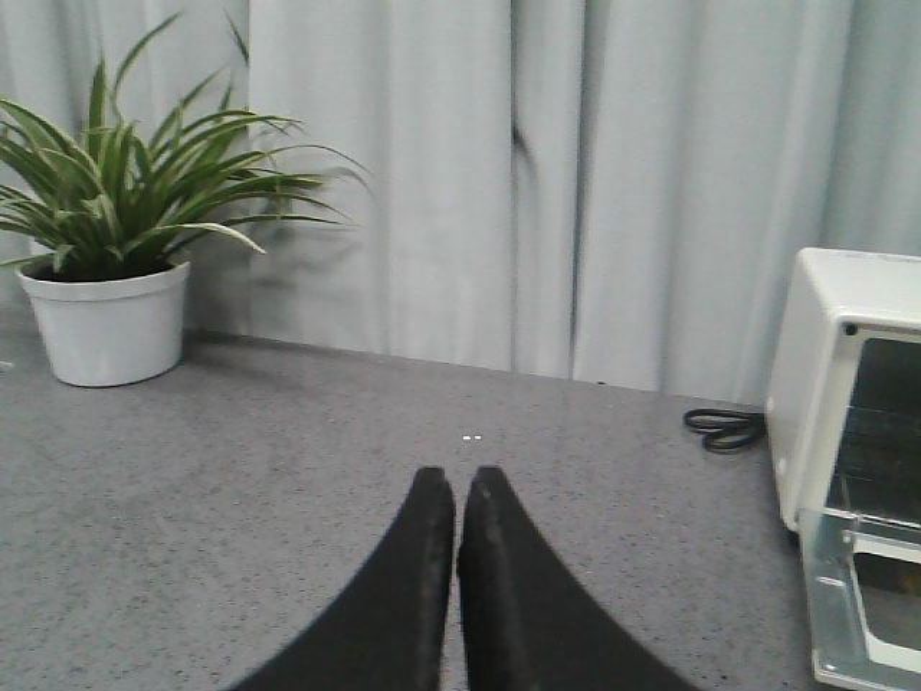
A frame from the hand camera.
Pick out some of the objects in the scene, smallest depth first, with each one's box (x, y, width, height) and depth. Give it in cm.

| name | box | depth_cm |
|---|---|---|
| white toaster oven | [766, 248, 155, 443] | 51.7 |
| black power cord | [682, 407, 85, 46] | 73.9 |
| potted green plant | [0, 16, 330, 370] | 76.8 |
| white curtain | [0, 0, 921, 403] | 78.9 |

